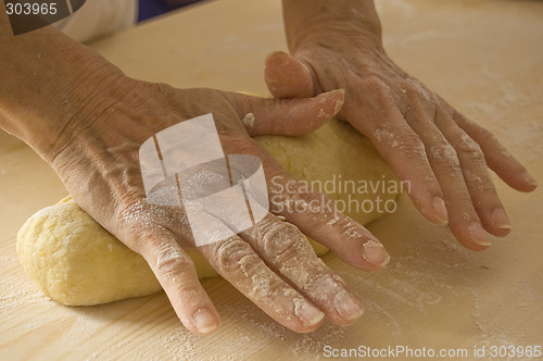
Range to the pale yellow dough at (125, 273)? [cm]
52.6 centimetres

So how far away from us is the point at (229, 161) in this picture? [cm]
54.5 centimetres

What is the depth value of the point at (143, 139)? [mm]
549 millimetres

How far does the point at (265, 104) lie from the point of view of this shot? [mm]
584 millimetres

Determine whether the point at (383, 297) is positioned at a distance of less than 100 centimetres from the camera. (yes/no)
yes

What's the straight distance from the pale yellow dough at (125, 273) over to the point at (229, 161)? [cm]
8.5 centimetres

